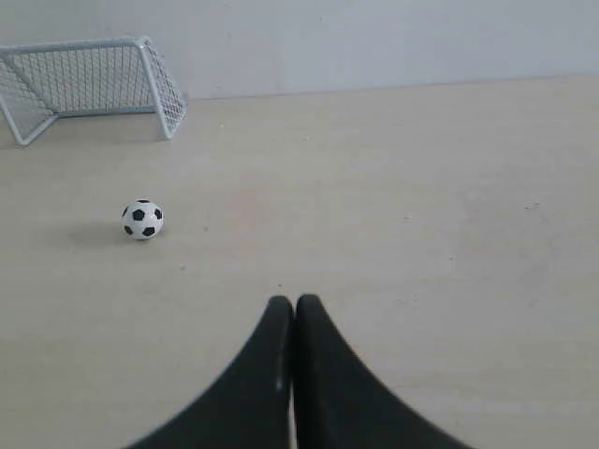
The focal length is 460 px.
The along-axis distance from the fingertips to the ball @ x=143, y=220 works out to 274 mm.
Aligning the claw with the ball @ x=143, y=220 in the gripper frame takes 131 mm to the left and 81 mm down.
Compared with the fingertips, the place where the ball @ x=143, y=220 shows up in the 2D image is higher.
